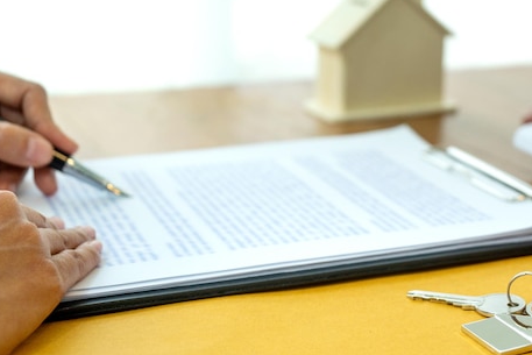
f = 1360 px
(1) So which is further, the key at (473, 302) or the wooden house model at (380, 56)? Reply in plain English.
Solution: In this photo, of the key at (473, 302) and the wooden house model at (380, 56), the more distant one is the wooden house model.
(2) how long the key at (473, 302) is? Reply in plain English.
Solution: Along its longest axis, the key at (473, 302) measures 5.5 cm.
